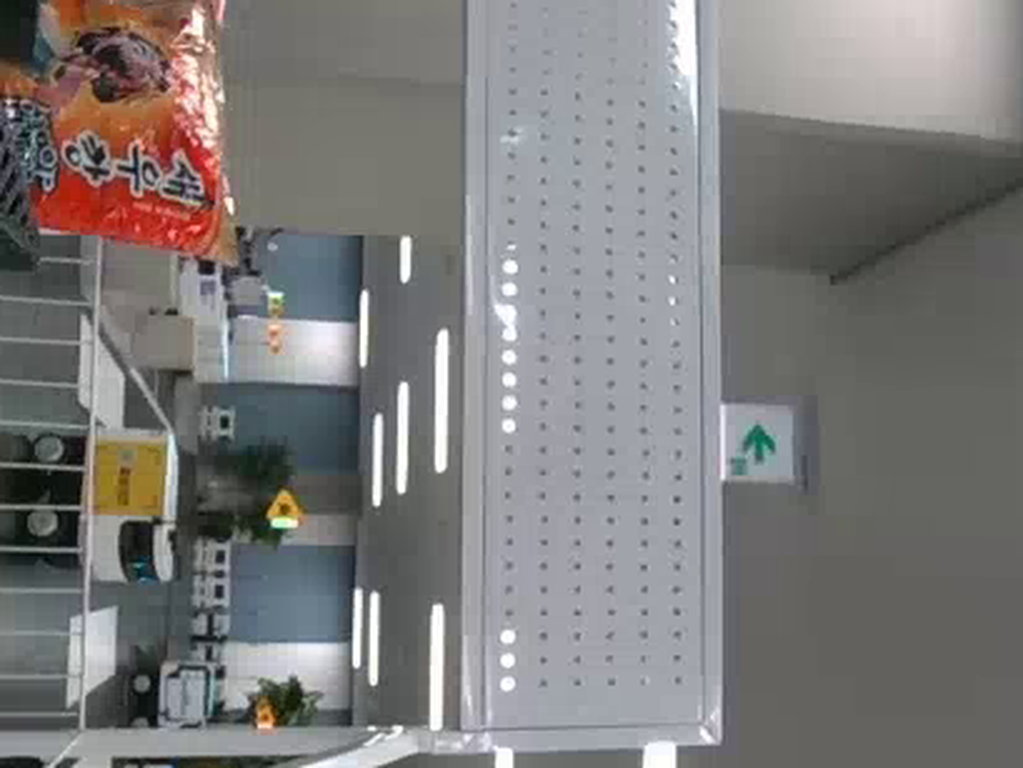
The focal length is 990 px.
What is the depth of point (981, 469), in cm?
209.6
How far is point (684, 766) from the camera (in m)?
3.464
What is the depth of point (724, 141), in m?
1.930
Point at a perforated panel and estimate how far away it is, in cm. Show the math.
Pixel: (594, 363)
Edge pixels: (466, 337), (719, 337)
Apparent span = 719 - 466 = 253 px
Physical span ≈ 18.9 cm
Depth = focal length * physical span / apparent span = 990 * 18.9 / 253 = 74.0 cm
